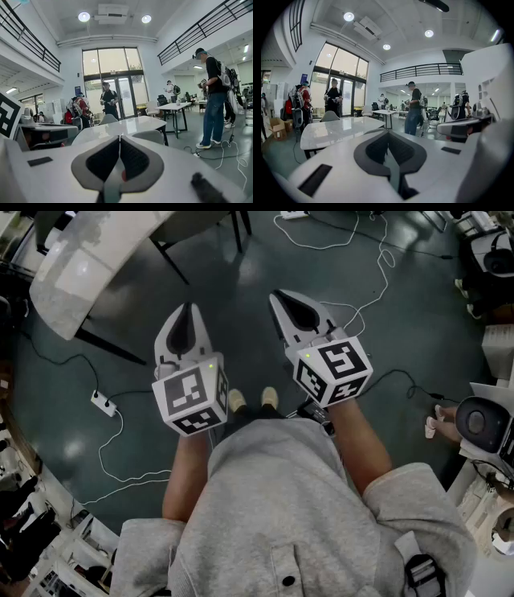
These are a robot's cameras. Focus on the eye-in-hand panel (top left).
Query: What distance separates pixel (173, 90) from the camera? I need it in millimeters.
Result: Around 3441mm
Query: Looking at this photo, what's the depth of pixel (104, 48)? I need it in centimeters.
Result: Around 400.7cm
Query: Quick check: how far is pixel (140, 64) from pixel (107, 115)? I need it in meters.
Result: Around 4.057m
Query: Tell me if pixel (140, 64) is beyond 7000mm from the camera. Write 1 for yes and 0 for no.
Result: 0
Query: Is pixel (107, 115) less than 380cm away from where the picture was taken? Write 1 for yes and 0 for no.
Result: 1
